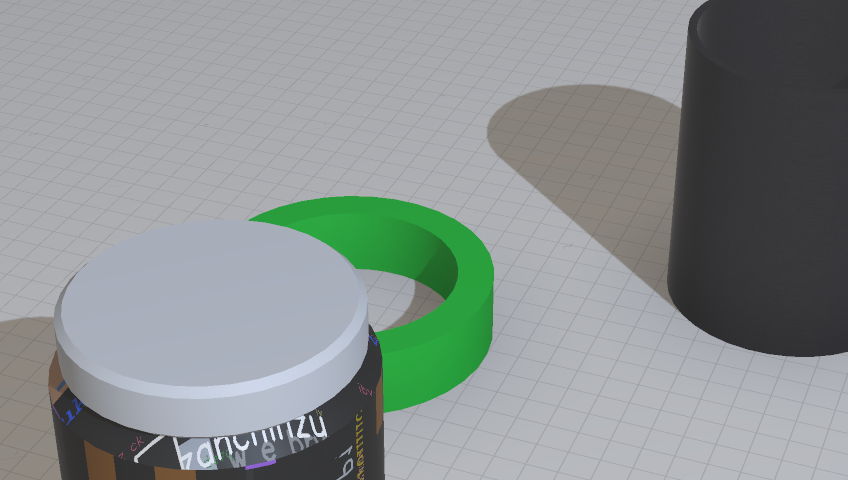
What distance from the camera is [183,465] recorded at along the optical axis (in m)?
0.412

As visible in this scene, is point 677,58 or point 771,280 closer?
point 771,280

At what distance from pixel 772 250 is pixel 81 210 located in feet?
0.885

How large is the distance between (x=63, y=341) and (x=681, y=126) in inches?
10.45

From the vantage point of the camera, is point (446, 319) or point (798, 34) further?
point (798, 34)

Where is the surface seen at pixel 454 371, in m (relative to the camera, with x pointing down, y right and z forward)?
(0.044, 0.010, 0.596)

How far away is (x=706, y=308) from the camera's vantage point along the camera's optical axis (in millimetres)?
622

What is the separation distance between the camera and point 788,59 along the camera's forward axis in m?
0.643

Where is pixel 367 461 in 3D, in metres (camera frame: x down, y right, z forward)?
(0.055, -0.014, 0.442)

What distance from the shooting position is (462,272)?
61.5 cm

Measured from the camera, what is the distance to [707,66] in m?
0.581

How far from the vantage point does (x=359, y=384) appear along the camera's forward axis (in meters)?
0.435

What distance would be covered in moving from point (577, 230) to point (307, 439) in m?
0.282

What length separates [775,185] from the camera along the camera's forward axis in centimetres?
58.1

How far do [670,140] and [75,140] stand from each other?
24.7cm

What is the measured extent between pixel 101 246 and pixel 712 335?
23.0cm

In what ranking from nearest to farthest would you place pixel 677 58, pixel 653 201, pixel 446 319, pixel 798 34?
pixel 446 319 < pixel 798 34 < pixel 653 201 < pixel 677 58

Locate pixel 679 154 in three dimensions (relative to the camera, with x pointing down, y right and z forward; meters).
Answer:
(-0.030, 0.088, 0.619)

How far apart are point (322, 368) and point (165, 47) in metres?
0.429

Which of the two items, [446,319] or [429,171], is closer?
[446,319]

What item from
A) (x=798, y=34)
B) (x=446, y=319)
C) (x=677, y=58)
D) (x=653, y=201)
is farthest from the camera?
(x=677, y=58)

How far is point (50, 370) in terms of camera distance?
444 millimetres

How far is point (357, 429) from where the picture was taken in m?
0.432
